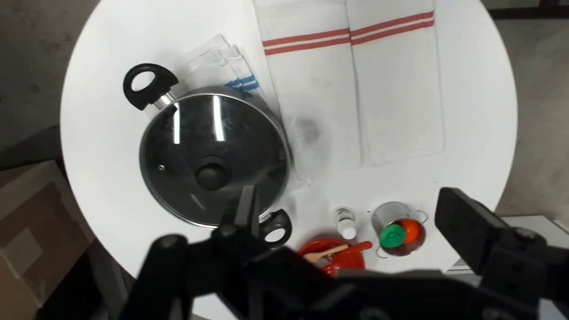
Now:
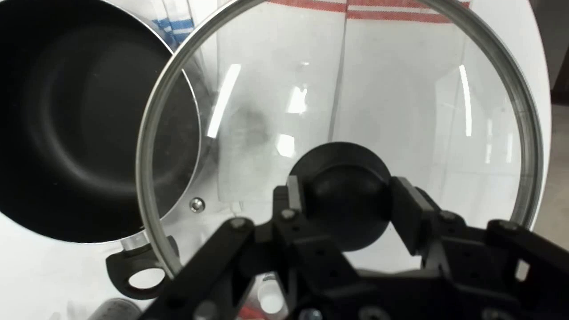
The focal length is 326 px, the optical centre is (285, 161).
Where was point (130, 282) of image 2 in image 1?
[265, 239]
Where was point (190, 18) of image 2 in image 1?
[252, 75]
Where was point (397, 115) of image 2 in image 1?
[400, 96]
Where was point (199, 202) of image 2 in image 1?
[285, 184]
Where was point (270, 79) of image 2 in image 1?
[311, 97]
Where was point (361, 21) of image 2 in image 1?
[362, 44]
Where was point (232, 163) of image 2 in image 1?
[300, 155]
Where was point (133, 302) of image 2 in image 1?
hidden
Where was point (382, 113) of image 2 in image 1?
[390, 97]
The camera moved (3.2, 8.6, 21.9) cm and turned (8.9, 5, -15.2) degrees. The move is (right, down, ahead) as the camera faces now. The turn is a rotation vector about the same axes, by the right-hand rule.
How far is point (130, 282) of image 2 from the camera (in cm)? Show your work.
In image 1: (265, 239)
Lens distortion: small
With the camera's turn undone = (265, 239) rotated by (-8.9, -5, 15.2) degrees = (207, 283)
Parallax in x = 207 - 130 = 77 px
Pixels from centre = 207 - 285 = -78 px
Depth = (focal length * move right - pixels from centre * move ahead) / parallax = (326 * 3.2 - (-78) * 21.9) / 77 = (1043.2 - (-1708.2)) / 77 = 2751.4 / 77 = 35.7 cm
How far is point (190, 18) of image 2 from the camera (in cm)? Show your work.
In image 1: (252, 75)
Lens distortion: small
With the camera's turn undone = (252, 75) rotated by (-8.9, -5, 15.2) degrees = (241, 117)
Parallax in y = 117 - 18 = 99 px
Pixels from centre = 117 - 161 = -44 px
Depth = (focal length * move down - pixels from centre * move ahead) / parallax = (326 * 8.6 - (-44) * 21.9) / 99 = (2803.6 - (-963.6)) / 99 = 3767.2 / 99 = 38.1 cm
